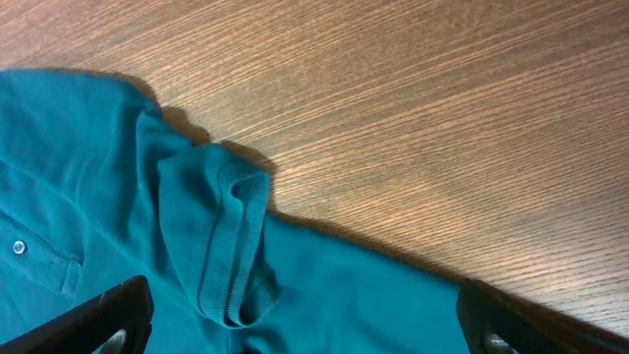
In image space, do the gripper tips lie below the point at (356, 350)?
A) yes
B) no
B
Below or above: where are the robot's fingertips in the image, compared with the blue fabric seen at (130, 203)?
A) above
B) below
B
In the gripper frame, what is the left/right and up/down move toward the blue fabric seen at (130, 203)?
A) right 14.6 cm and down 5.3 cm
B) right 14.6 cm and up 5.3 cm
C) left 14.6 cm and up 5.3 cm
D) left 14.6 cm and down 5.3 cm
D
